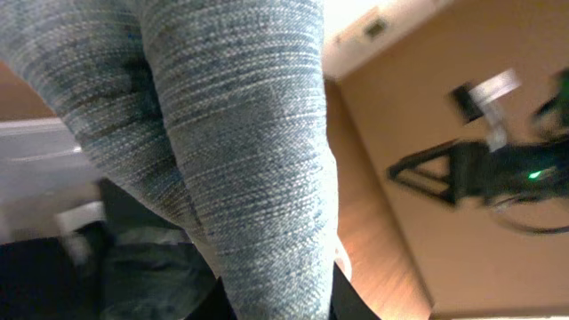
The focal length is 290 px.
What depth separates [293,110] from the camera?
6.6 centimetres

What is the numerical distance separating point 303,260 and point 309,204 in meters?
0.014

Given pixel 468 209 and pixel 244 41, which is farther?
pixel 468 209

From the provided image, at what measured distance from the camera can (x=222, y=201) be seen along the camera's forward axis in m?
0.066

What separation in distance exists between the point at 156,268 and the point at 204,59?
0.877ft

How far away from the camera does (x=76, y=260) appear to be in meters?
0.245

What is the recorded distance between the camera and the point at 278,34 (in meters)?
0.063

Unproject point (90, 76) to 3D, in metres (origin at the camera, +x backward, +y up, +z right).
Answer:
(-0.074, 0.022, -0.050)

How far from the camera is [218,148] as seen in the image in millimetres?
64

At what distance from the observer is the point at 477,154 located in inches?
10.68

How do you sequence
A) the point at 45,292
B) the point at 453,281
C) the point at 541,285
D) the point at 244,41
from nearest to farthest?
the point at 244,41, the point at 45,292, the point at 541,285, the point at 453,281

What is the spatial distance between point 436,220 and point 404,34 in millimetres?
559

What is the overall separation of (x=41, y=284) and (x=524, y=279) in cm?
95.0

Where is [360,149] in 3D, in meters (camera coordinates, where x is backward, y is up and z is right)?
(-0.921, 0.035, 0.240)

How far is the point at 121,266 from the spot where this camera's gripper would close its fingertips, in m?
0.226

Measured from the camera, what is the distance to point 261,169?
0.214 ft

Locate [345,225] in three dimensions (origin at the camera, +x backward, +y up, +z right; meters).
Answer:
(-0.678, -0.152, 0.142)

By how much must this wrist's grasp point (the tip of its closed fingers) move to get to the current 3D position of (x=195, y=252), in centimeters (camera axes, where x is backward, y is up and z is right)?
(-21.2, -6.5, -9.5)

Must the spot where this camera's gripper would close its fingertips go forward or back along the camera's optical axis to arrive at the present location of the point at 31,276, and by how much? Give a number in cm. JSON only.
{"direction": "forward", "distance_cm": 12.5}

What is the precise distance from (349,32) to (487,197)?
23.85 inches

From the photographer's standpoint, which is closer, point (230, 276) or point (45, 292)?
point (230, 276)

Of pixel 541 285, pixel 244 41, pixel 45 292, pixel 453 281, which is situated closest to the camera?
pixel 244 41

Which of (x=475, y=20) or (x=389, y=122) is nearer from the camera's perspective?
(x=475, y=20)

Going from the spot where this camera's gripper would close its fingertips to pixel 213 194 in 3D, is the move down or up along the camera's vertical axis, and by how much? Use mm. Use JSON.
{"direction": "up", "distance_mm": 26}

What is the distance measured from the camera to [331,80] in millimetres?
978

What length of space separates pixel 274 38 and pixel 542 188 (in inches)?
12.71

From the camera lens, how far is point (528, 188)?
271mm
